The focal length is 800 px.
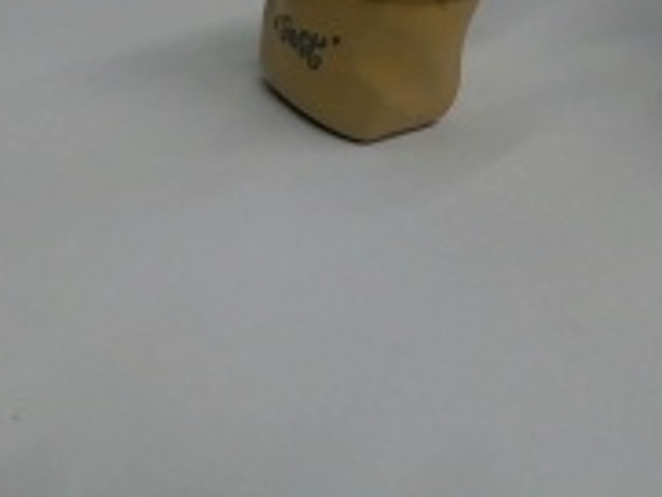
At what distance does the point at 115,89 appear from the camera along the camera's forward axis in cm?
32.7

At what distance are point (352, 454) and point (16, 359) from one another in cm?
9.2

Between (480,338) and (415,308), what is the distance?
2.1cm

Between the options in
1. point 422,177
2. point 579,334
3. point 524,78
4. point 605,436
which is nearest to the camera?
point 605,436

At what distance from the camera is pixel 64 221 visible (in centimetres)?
25.3

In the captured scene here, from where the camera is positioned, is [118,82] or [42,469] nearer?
[42,469]

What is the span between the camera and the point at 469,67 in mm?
397

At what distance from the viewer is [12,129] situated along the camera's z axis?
0.957ft

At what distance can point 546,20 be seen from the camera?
0.465m

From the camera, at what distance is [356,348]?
0.228m

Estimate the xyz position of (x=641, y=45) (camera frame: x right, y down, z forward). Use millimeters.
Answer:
(166, -109, 451)

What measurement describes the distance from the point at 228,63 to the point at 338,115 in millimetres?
76

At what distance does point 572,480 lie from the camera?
0.669 ft

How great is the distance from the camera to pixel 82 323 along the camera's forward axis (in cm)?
21.8

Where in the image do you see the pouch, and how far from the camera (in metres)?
(371,12), 0.286 metres

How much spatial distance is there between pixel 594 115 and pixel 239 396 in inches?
9.51

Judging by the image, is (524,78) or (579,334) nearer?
(579,334)

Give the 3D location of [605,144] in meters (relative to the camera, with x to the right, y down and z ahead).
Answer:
(0.116, -0.044, 0.355)
